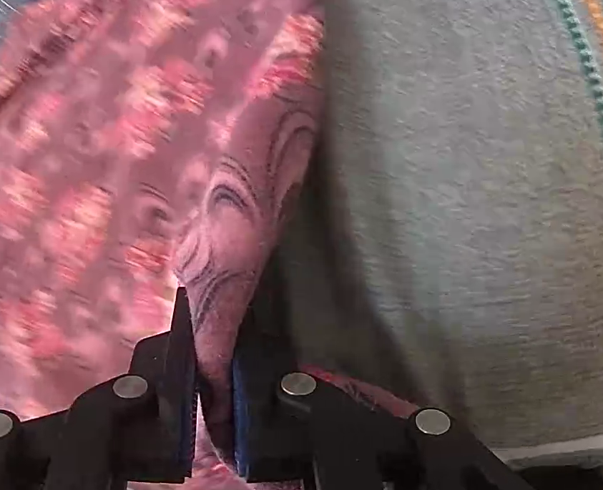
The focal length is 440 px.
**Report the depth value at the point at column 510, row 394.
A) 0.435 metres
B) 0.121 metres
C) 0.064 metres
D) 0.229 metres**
B)

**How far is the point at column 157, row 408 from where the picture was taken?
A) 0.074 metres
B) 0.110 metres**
A)

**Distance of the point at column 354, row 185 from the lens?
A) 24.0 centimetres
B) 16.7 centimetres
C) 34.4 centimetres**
B)

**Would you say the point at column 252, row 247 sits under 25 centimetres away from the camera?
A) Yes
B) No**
A)

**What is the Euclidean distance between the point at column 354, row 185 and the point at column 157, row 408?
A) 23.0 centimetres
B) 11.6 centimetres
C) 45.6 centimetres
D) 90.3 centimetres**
B)

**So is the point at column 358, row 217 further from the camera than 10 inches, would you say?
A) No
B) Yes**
A)

